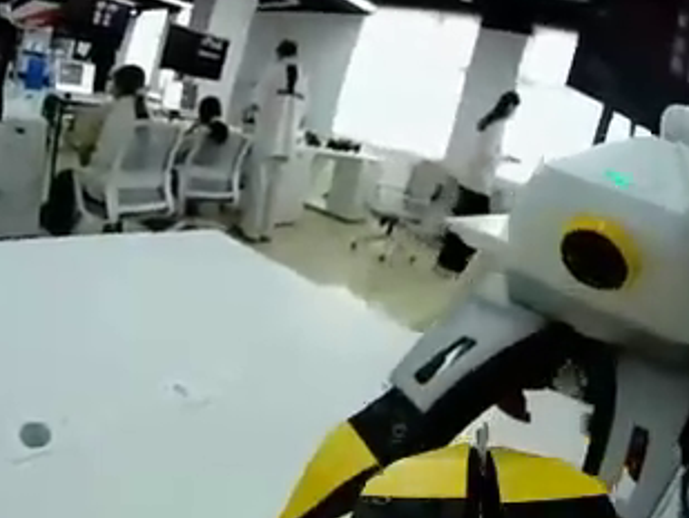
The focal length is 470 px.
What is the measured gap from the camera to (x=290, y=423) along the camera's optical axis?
0.568 meters

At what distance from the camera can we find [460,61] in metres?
4.929

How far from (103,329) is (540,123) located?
481.4cm

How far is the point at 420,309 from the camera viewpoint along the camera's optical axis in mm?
3224

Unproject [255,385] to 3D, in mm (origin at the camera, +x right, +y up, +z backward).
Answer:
(-130, -171, -633)

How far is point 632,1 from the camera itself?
2.074 ft

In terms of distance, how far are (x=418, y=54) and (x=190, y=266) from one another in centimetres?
499.0

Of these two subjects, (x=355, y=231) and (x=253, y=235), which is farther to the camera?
(x=355, y=231)

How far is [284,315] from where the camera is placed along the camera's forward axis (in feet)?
2.851

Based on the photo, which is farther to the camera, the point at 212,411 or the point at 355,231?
the point at 355,231

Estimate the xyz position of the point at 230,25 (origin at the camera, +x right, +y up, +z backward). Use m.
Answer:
(-1.773, 3.130, -5.935)

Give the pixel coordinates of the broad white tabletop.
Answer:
(5, 360)

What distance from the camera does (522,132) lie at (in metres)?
4.644

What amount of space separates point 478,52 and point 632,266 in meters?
5.432

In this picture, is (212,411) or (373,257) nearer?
(212,411)

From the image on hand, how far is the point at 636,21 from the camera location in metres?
0.653

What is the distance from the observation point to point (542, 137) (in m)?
4.525

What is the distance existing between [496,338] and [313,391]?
519mm
